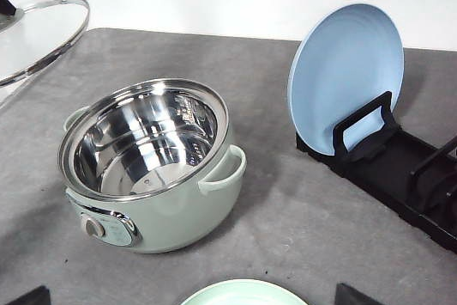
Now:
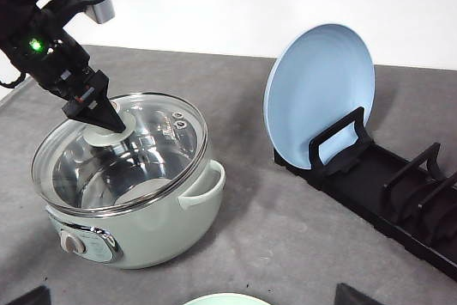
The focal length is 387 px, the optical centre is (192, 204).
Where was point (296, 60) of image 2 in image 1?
[322, 42]
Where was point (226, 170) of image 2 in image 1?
[247, 156]
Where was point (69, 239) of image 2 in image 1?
[89, 222]
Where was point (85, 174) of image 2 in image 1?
[105, 158]
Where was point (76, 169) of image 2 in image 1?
[96, 153]
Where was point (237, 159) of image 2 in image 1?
[257, 144]
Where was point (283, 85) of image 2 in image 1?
[308, 68]
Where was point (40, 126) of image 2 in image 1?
[61, 110]
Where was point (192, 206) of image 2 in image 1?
[212, 192]
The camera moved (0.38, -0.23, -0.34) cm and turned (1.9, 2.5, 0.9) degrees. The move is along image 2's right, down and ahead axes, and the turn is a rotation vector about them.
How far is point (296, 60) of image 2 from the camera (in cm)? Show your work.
Same point in image 1: (322, 42)
Lens distortion: small
Corrected for the turn = (322, 42) rotated by (-1.9, -2.5, -0.9) degrees = (300, 57)
Shift in x = 300 - 296 = 4 px, too small to triangulate
Depth by eye ≈ 52.9 cm
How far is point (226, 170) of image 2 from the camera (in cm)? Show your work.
Same point in image 1: (247, 156)
Lens distortion: small
Corrected for the turn = (247, 156) rotated by (-1.9, -2.5, -0.9) degrees = (229, 168)
Shift in x = 229 - 226 = 3 px, too small to triangulate
Depth by eye ≈ 64.9 cm
